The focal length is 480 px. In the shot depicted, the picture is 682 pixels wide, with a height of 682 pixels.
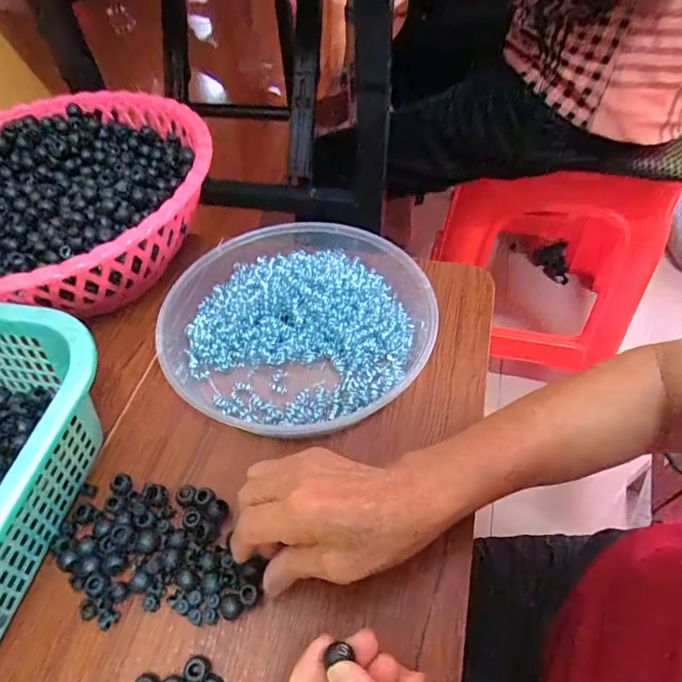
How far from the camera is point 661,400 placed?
1.010ft

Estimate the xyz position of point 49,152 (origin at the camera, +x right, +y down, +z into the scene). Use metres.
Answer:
(-0.302, -0.193, 0.499)

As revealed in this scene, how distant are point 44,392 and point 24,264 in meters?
0.13

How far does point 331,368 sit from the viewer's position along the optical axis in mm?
404

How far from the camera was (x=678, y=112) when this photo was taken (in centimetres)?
67.5

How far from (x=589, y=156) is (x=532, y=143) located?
0.08m

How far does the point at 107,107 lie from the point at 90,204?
188 mm

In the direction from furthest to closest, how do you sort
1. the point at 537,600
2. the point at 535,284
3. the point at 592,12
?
the point at 535,284, the point at 592,12, the point at 537,600

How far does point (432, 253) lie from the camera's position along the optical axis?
53.50 inches

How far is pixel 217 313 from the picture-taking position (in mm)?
430

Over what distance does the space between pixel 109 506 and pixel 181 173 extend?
0.33 meters

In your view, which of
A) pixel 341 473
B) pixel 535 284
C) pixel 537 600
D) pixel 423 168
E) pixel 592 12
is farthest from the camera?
pixel 535 284

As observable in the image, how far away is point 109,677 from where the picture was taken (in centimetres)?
26.9

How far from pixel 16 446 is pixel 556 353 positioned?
3.037 ft

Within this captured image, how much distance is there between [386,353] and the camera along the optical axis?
0.41m

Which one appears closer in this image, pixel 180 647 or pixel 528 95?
pixel 180 647

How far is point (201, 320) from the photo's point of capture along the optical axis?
427 mm

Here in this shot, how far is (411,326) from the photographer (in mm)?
421

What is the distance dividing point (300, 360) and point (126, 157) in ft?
0.99

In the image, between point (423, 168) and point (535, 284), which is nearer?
point (423, 168)

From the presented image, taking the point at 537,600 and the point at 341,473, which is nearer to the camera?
the point at 341,473

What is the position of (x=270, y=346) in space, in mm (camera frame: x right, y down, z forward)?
(-61, 6, 412)

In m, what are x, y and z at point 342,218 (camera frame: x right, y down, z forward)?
(0.000, -0.149, 0.619)
